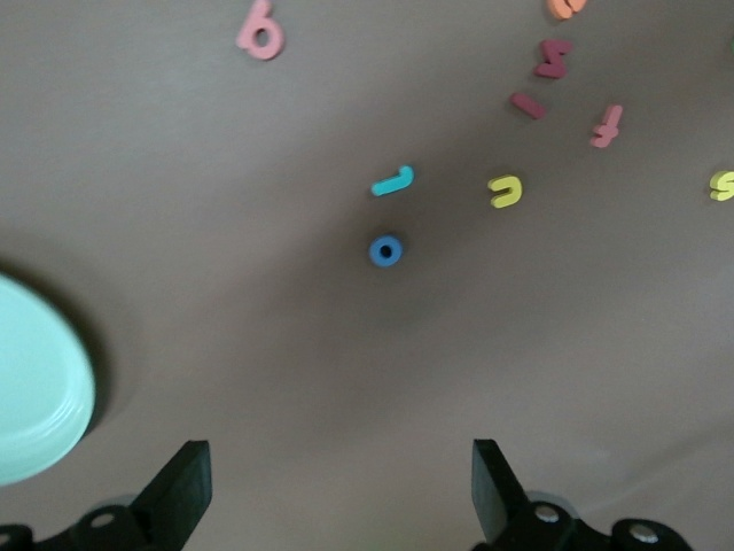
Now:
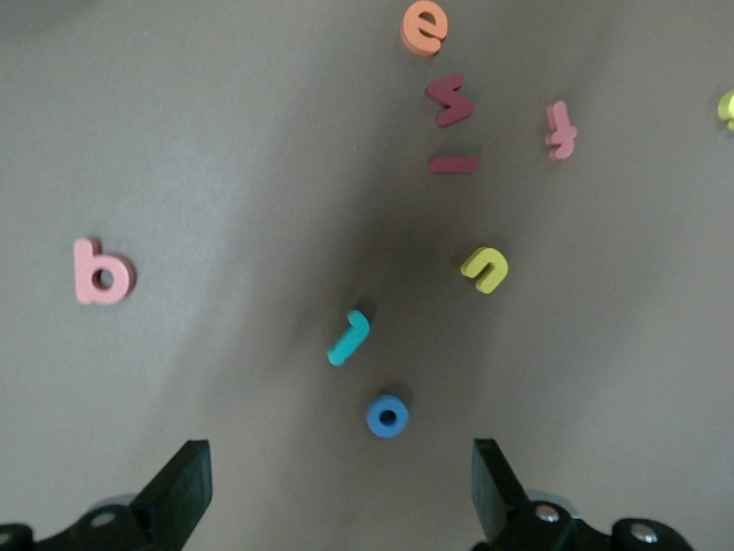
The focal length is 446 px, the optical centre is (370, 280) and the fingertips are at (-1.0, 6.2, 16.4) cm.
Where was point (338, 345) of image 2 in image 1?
[384, 182]
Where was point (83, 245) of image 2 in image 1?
[261, 4]
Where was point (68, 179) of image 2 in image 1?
out of view
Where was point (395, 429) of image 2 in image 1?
[387, 262]
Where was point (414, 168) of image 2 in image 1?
[502, 92]
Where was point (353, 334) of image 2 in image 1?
[398, 181]
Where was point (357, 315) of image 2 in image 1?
[407, 169]
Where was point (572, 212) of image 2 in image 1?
[581, 188]
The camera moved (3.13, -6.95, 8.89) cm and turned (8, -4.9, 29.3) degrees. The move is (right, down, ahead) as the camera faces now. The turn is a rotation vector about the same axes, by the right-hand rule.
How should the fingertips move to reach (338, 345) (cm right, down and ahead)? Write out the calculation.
Same point in image 1: (384, 182)
Lens distortion: small
Without the rotation = (384, 182) rotated by (-8, 4.9, -29.3) degrees = (387, 239)
Parallax in y = 239 - 345 = -106 px
Pixels from centre = 239 - 280 = -41 px
Depth = (focal length × move down - pixels from centre × move ahead) / parallax = (446 × (-6.95) - (-41) × 8.89) / (-106) = (-3099.7 - (-364.49)) / (-106) = -2735.21 / (-106) = 25.8 cm
Right of the camera = (x - centre x) × depth / focal length = (338 - 370) × 25.8 / 446 = -1.9 cm
Down from the camera = (y - centre y) × depth / focal length = (345 - 280) × 25.8 / 446 = 3.8 cm
Offset = (right, down, depth) - fingertips = (-1.9, 3.8, 25.8) - (-1.0, 6.2, 16.4) = (-0.9, -2.4, 9.4) cm
Would closing now pinch that exact spot? no
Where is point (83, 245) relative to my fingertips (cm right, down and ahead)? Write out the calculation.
Same point in image 1: (261, 4)
Lens distortion: small
Without the rotation = (261, 4) rotated by (-8, 4.9, -29.3) degrees = (209, 157)
Parallax in x = 209 - 83 = 126 px
Pixels from centre = 209 - 370 = -161 px
Depth = (focal length × move right - pixels from centre × move ahead) / parallax = (446 × 3.13 - (-161) × 8.89) / 126 = (1395.98 - (-1431.29)) / 126 = 2827.27 / 126 = 22.4 cm
Right of the camera ≈ -14.6 cm
Down from the camera ≈ -1.8 cm
Offset = (right, down, depth) - fingertips = (-14.6, -1.8, 22.4) - (-1.0, 6.2, 16.4) = (-13.6, -8.0, 6.0) cm
Would closing now pinch that exact spot? no
